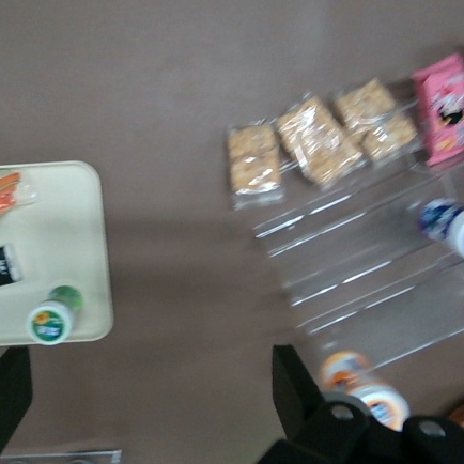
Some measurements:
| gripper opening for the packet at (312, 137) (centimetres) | 7.0 |
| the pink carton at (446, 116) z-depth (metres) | 0.504 |
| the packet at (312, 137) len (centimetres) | 11.1 |
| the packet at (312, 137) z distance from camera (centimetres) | 54.0 |
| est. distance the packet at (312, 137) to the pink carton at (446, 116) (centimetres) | 16.0 |
